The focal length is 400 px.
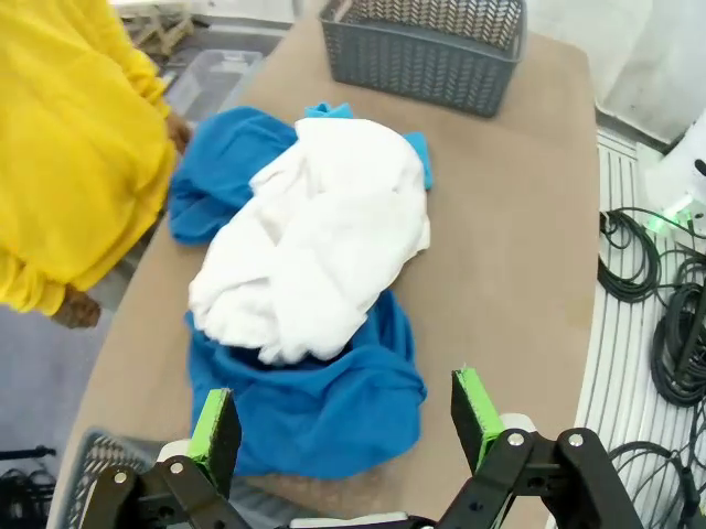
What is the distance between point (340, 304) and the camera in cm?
34.4

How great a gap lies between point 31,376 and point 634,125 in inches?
122.99

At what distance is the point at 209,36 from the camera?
2.092m

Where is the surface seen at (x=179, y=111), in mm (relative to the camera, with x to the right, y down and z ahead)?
(-844, -760, 1731)

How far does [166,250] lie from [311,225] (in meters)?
0.282

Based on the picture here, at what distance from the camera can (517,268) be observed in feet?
1.567

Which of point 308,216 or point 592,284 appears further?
point 592,284

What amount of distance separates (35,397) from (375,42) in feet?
5.930

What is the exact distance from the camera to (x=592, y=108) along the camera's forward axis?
586 mm

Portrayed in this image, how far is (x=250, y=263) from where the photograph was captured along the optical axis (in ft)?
1.132

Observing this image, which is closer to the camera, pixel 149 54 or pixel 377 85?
pixel 377 85

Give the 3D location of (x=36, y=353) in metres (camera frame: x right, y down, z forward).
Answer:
(-1.384, 0.379, 1.337)

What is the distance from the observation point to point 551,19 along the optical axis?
1.428 meters

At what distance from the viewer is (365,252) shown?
1.153 ft

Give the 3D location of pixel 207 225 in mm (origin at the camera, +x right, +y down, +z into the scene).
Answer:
(-174, -51, 461)

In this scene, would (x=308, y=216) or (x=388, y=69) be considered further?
(x=388, y=69)

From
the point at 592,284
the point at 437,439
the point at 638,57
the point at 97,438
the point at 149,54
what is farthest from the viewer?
the point at 149,54

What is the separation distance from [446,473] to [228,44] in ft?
7.896

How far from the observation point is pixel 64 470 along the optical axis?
38.6cm

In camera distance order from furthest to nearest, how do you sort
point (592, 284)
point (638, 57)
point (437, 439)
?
point (638, 57) > point (592, 284) > point (437, 439)

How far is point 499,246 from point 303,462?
34.7 centimetres

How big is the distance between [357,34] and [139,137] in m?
0.386

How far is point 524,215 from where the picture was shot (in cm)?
50.6
